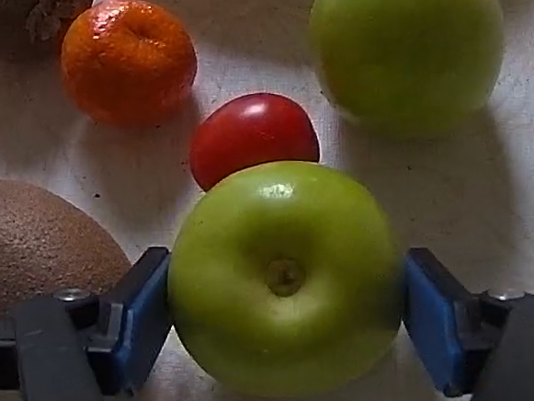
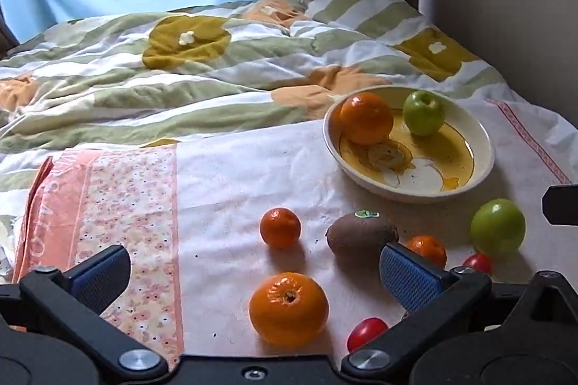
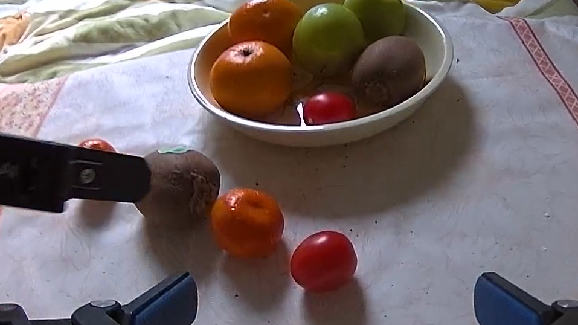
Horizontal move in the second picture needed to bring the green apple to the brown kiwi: left.
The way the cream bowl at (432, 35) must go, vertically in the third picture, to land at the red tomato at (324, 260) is down.
